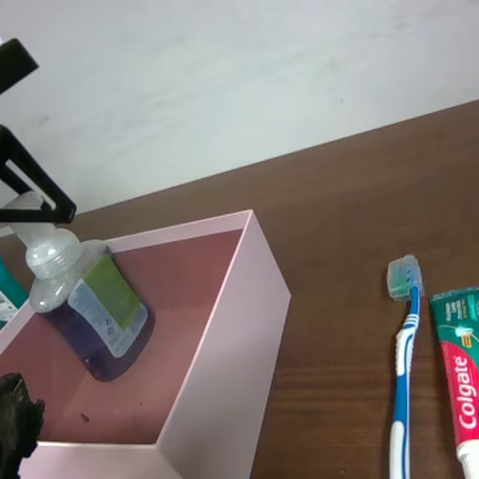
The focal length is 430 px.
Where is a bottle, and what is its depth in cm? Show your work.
Location: (83, 297)
Opposite edges: (42, 316), (115, 266)
Span in the image = sqrt((115 - 42)**2 + (316 - 266)**2) = 88 px
True span ~ 7.1 cm
Distance from the camera = focal length * true span / span in the image = 430 * 7.1 / 88 = 34.7 cm
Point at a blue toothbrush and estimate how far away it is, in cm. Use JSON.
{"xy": [405, 273], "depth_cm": 32.7}
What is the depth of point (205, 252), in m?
0.372
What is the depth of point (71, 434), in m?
0.345
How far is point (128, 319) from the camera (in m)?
0.382
